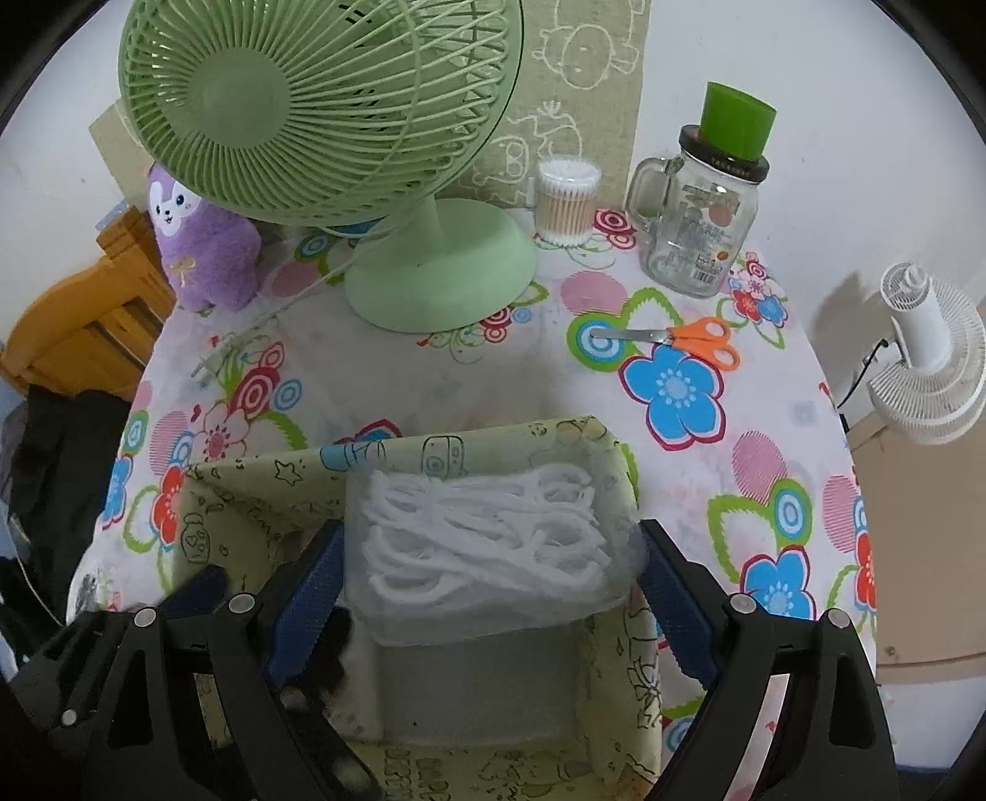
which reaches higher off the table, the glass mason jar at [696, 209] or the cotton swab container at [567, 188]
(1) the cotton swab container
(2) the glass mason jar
2

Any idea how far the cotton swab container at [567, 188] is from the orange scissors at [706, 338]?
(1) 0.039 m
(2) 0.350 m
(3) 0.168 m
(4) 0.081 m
3

